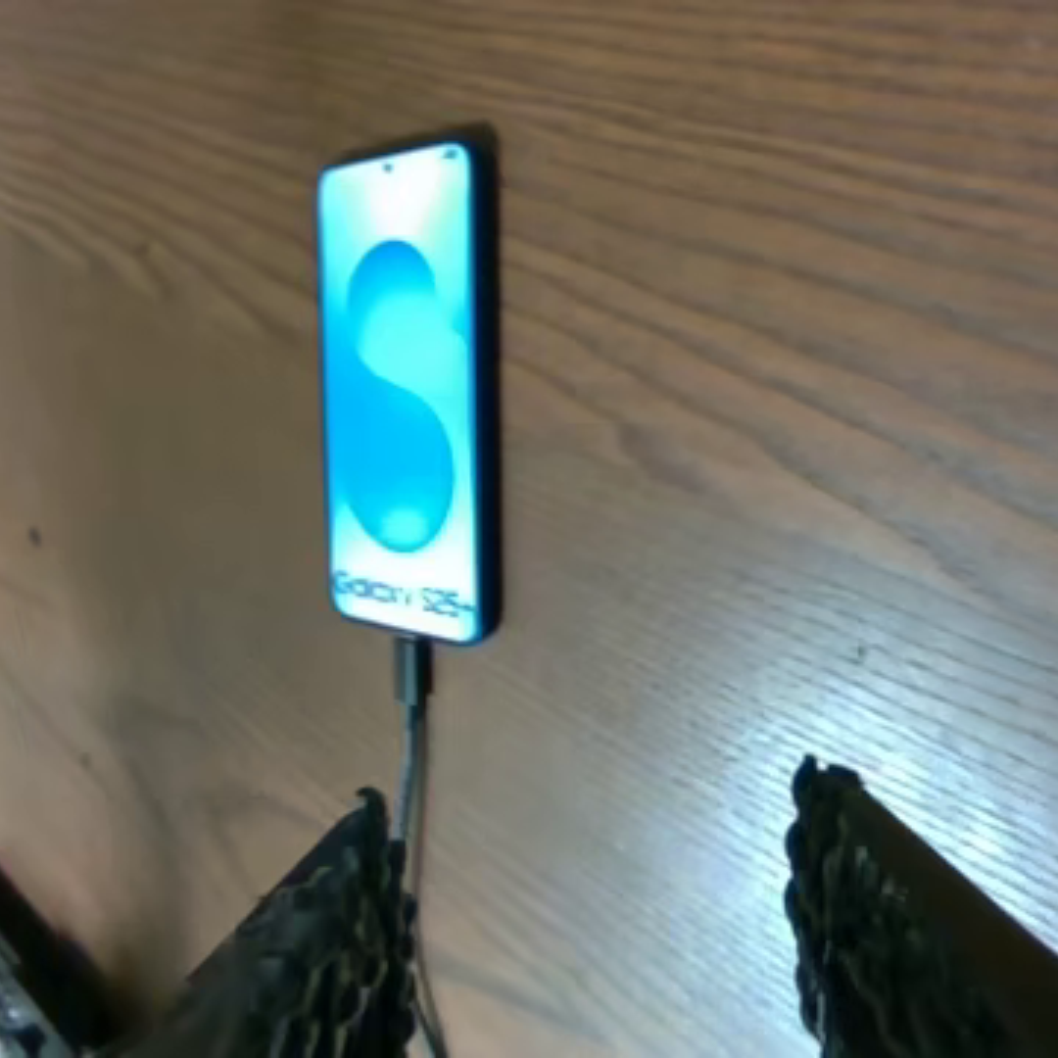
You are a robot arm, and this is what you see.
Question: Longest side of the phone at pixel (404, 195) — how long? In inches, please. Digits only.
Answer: 6.2

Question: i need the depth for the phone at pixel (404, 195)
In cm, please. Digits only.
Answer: 30.0

